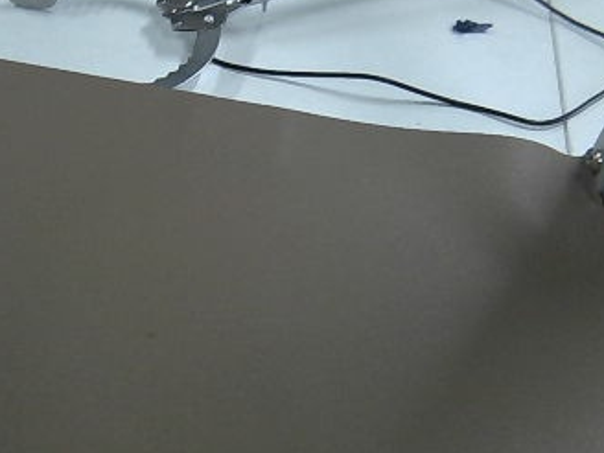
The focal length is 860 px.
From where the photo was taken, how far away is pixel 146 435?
9.91 inches

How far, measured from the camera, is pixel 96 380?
262 millimetres

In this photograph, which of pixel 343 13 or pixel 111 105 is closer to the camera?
pixel 111 105

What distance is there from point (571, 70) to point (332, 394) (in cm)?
40.3

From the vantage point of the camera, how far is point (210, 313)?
28.6cm

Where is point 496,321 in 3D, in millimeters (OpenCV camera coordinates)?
(67, 33, 301)

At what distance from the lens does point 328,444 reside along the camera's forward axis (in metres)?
0.26

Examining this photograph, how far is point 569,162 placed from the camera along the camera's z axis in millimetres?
361

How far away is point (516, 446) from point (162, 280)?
0.13 m

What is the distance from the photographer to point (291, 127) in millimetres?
356

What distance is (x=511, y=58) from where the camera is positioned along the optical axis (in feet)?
1.97

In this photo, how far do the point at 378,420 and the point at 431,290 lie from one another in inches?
2.32

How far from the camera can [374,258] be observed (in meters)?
0.31

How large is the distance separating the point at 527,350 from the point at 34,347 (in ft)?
0.54

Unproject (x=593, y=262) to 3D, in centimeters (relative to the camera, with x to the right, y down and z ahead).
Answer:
(10.8, 1.4, 32.6)

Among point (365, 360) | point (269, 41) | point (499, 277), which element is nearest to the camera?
point (365, 360)

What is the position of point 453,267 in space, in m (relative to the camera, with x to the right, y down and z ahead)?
(0.055, 0.015, 0.315)

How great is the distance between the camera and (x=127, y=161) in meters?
0.33

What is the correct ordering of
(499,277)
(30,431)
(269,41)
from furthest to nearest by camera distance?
(269,41), (499,277), (30,431)

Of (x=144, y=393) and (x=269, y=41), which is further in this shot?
(x=269, y=41)

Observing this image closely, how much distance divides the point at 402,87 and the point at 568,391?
30.4 cm

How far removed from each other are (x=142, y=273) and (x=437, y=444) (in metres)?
0.11

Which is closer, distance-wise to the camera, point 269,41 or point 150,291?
point 150,291
